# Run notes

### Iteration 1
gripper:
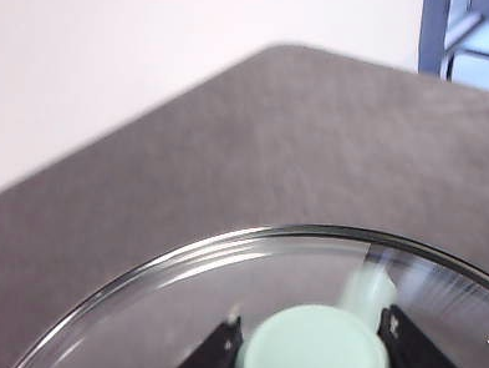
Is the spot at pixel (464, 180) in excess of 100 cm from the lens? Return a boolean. False
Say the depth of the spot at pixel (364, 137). Roughly 67.5 cm.

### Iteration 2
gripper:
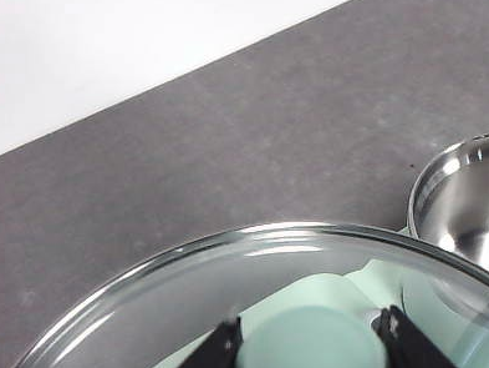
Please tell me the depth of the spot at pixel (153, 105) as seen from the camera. Roughly 67.3 cm from the viewpoint.

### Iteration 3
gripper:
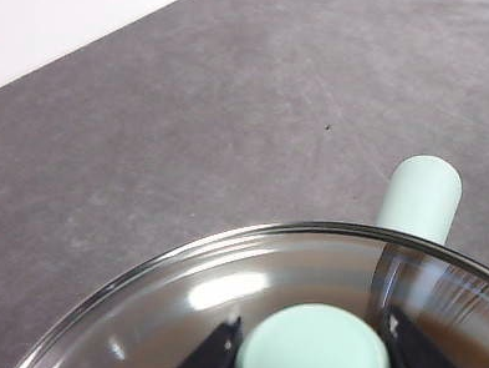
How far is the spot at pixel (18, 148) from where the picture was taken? The spot at pixel (18, 148) sits about 48.1 cm away.
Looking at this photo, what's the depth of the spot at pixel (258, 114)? That's 49.7 cm.
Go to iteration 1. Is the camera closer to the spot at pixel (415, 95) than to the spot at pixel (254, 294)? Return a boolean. False
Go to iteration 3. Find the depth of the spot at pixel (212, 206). Roughly 41.4 cm.
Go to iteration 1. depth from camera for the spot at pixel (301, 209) 57.2 cm, roughly.
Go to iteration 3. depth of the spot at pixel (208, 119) Looks like 49.7 cm.
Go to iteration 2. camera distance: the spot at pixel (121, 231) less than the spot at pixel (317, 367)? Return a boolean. False
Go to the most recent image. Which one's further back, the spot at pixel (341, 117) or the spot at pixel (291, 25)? The spot at pixel (291, 25) is deeper.
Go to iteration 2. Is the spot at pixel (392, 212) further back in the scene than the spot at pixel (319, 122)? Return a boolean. False
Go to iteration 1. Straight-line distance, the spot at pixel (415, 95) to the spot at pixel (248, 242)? About 62.4 cm, straight-line.
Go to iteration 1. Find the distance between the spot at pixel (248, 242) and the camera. About 19.4 cm.
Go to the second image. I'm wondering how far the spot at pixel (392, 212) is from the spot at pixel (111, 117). 34.1 cm
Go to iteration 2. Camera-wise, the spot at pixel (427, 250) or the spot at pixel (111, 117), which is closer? That's the spot at pixel (427, 250).
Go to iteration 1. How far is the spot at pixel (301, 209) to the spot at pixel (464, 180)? Looks like 18.6 cm.
